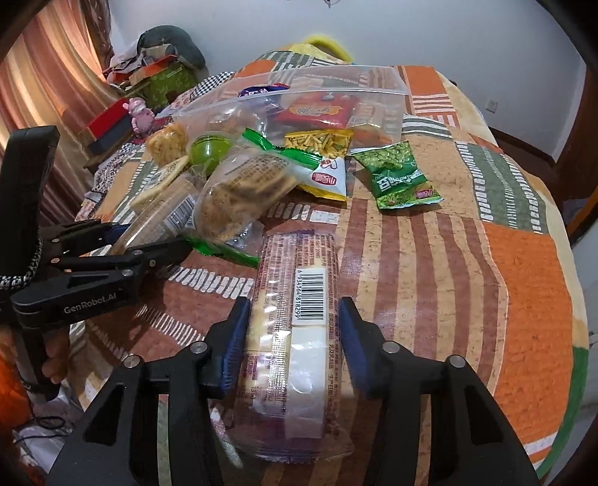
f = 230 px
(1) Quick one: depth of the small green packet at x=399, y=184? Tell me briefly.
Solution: The distance from the camera to the small green packet at x=399, y=184 is 15.9 cm.
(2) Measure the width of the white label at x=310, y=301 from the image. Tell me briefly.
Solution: The true width of the white label at x=310, y=301 is 1.6 cm.
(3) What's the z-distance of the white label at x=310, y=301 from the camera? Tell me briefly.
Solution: Relative to the camera, the white label at x=310, y=301 sits at a depth of 10.4 cm.
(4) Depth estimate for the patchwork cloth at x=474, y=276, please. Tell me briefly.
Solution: Relative to the camera, the patchwork cloth at x=474, y=276 sits at a depth of 11.2 cm.
